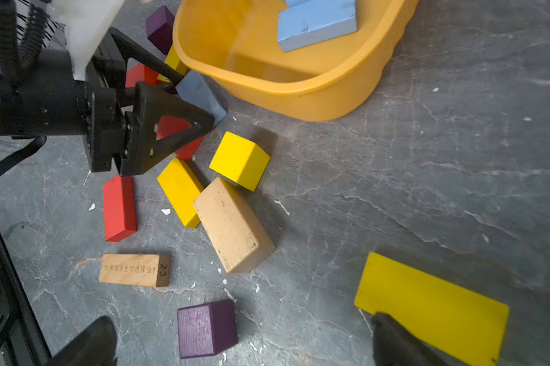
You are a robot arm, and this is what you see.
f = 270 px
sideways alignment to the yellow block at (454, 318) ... right 10.1 cm
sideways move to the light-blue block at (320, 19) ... right 5.8 cm
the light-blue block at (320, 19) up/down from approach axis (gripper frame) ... up 9.8 cm
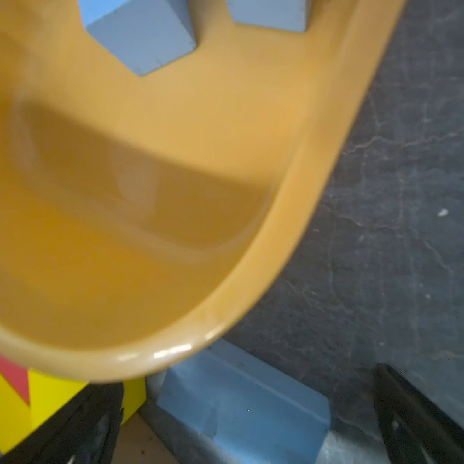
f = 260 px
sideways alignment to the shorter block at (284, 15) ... right 1.3 cm
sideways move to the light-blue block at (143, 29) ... left 3.9 cm
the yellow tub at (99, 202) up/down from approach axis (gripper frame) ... up 4.5 cm
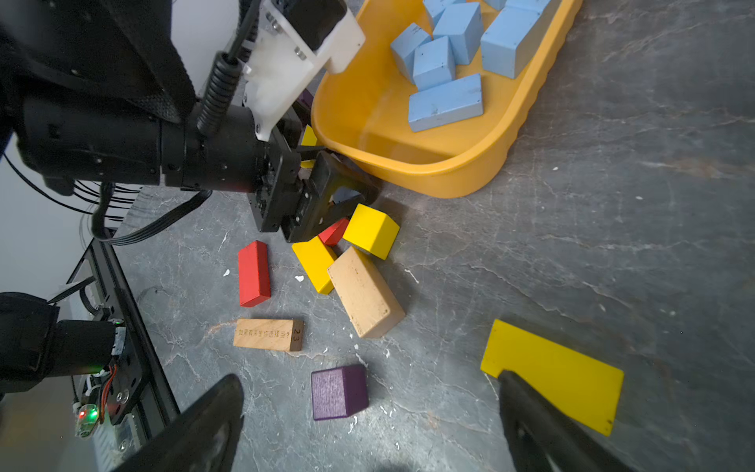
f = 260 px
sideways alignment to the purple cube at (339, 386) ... left 2.1 cm
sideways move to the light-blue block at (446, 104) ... right 6.3 cm
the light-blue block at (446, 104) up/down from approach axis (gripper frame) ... up 8.0 cm
